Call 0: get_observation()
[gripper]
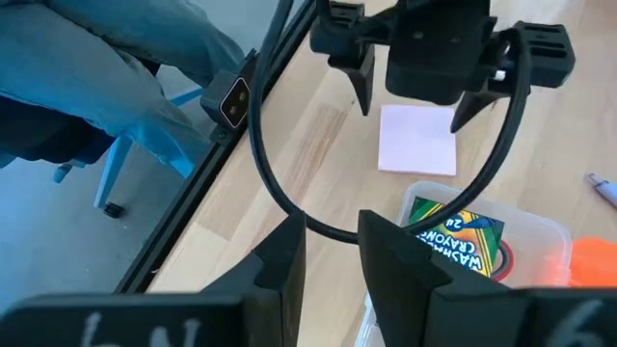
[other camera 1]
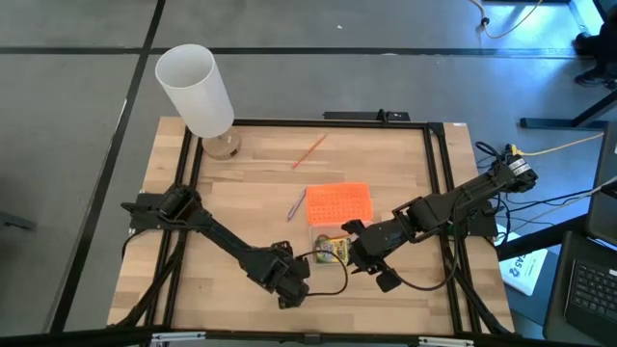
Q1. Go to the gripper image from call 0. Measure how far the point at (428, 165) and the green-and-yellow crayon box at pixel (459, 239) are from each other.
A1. 9.3 centimetres.

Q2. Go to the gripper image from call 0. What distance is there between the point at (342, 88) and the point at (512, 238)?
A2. 22.7 centimetres.

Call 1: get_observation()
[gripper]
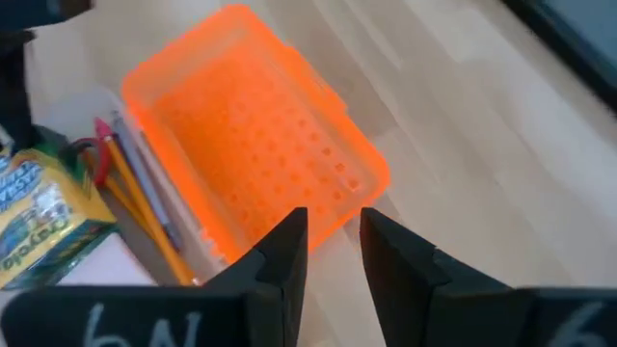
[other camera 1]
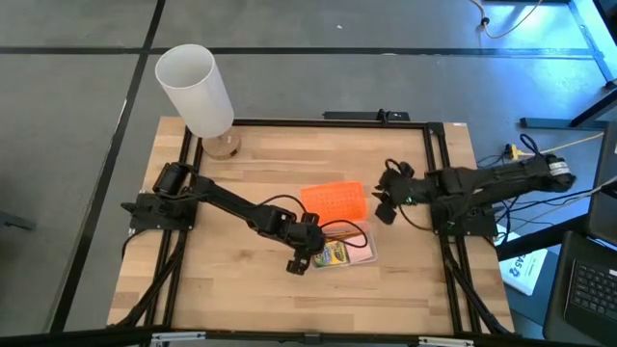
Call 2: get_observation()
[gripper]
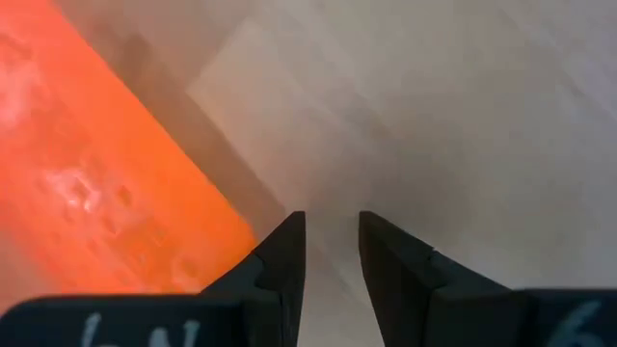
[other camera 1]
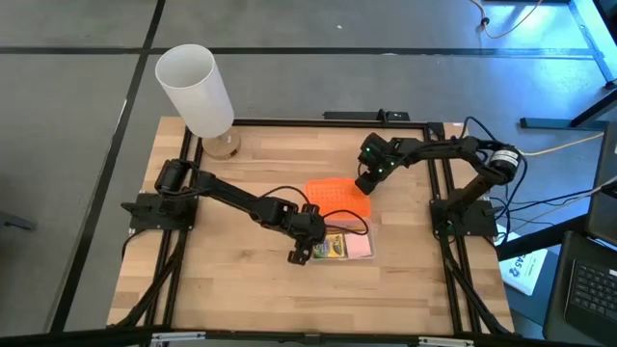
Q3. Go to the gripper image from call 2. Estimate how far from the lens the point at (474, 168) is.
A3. 9.8 centimetres.

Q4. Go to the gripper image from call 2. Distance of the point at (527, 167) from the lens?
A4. 9.4 centimetres.

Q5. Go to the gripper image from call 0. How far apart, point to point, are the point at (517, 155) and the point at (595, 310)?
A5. 33.0 centimetres.

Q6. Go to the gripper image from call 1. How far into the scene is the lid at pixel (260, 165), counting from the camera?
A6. 27.6 centimetres.

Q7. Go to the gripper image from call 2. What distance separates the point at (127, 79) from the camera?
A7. 12.4 centimetres.

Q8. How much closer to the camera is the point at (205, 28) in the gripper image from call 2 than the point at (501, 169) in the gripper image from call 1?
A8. 16.7 centimetres.

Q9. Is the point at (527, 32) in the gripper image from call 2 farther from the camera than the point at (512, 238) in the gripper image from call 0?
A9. Nope.

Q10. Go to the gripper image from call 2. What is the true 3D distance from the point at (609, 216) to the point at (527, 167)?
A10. 2.6 centimetres.

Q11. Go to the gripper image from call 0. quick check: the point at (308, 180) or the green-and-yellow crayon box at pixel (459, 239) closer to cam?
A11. The green-and-yellow crayon box at pixel (459, 239).

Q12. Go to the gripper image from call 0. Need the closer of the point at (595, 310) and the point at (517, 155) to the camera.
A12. The point at (595, 310).

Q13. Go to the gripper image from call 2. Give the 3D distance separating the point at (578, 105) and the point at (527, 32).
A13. 2.6 centimetres.

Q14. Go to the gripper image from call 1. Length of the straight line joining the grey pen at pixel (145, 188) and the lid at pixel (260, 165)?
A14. 9.9 centimetres.

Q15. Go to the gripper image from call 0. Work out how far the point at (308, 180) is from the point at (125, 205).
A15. 114.9 centimetres.

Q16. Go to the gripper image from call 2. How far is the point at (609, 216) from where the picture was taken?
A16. 9.0 centimetres.

